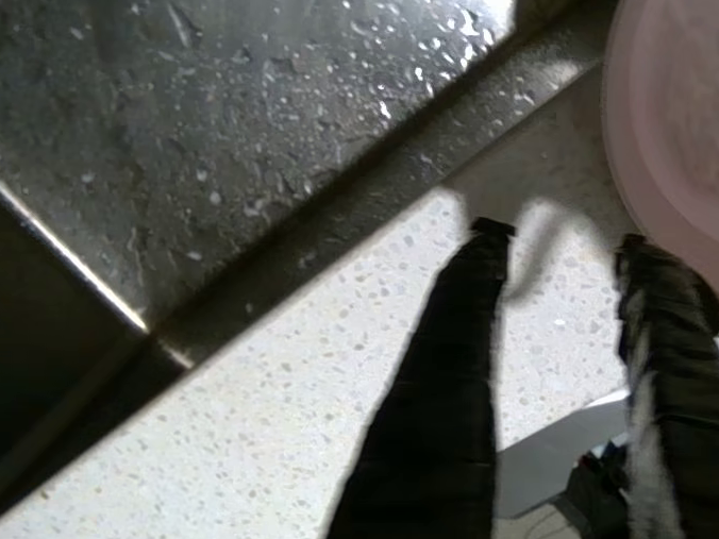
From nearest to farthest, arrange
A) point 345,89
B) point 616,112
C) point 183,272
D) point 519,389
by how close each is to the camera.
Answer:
point 616,112 < point 519,389 < point 345,89 < point 183,272

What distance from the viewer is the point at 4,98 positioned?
0.526 meters

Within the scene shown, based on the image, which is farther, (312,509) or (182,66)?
(182,66)

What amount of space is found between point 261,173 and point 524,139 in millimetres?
289

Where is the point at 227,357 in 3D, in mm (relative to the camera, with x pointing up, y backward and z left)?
(-35, -283, 50)

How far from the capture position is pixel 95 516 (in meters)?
0.346

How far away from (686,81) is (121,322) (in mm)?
478

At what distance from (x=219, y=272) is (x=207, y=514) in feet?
0.744

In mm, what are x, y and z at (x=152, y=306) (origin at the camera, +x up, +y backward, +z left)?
(-29, -555, 152)

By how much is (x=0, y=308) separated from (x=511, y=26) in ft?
1.291

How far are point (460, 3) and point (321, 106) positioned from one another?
0.350 feet

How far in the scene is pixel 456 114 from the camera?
41.2 centimetres

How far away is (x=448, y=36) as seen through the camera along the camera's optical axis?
40.0cm

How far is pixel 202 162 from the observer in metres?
0.492

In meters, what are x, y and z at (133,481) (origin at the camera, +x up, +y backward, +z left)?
(-0.096, -0.329, 0.100)

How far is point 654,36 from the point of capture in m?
0.163

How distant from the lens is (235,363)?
28.3 centimetres

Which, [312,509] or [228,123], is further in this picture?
[228,123]

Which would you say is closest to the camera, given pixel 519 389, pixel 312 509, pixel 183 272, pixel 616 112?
pixel 616 112

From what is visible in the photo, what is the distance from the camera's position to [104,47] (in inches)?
19.11

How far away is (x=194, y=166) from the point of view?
0.496 metres

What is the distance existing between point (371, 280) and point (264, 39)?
248 mm

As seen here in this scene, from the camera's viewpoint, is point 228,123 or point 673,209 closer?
point 673,209
